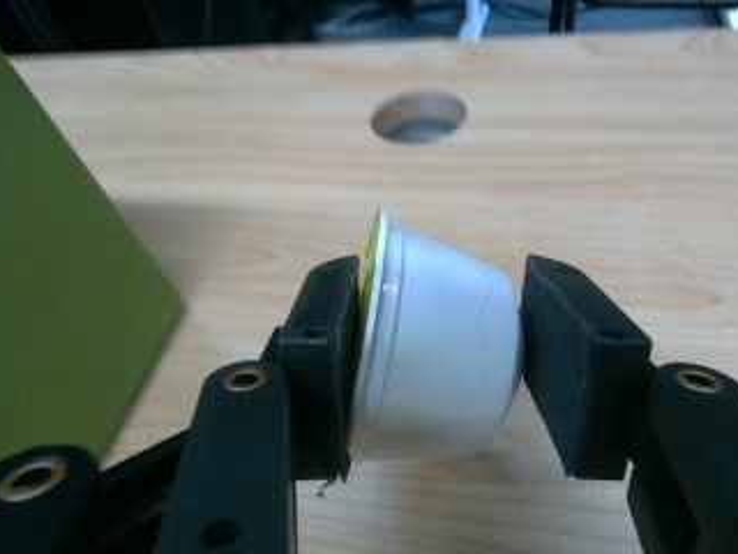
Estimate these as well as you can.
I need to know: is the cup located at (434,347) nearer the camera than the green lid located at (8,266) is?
Yes
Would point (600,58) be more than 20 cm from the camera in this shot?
Yes
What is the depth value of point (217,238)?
Estimated at 22.3 cm.
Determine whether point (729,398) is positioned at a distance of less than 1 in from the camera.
No
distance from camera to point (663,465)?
Looks like 6.3 cm.
